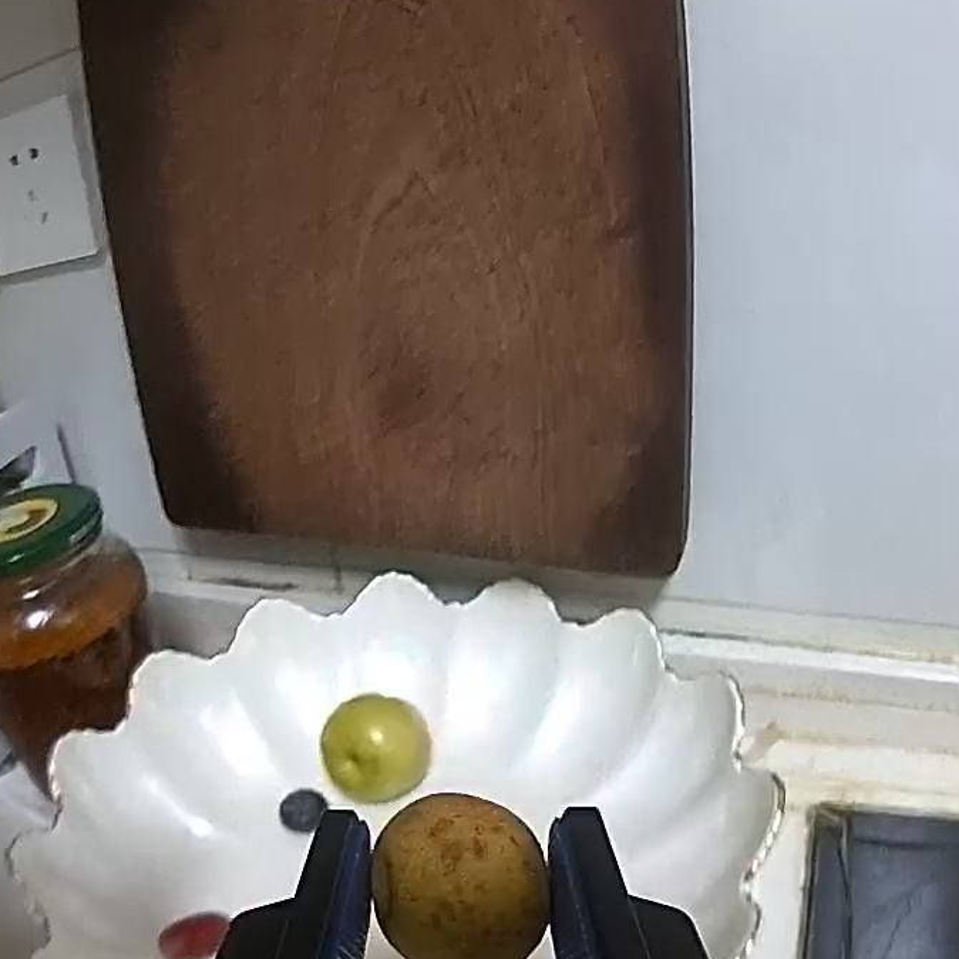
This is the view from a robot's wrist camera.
the depth move for the brownish-yellow round fruit at pixel x=461, y=882 to reach the red grape at pixel x=194, y=936, relative to the camera, is farther
The vertical direction in the picture that takes the red grape at pixel x=194, y=936 to the bowl at pixel x=589, y=687 is up.
To reach the green fruit at pixel x=376, y=744, the bowl at pixel x=589, y=687 would have to move horizontally in the image, toward the left.
In the photo, the green fruit at pixel x=376, y=744 appears, relative to the red grape at pixel x=194, y=936, more to the right.
the bowl at pixel x=589, y=687 is the destination; in depth from the camera, the brownish-yellow round fruit at pixel x=461, y=882 goes farther
Left/right direction to push the brownish-yellow round fruit at pixel x=461, y=882 to the red grape at pixel x=194, y=936: left.
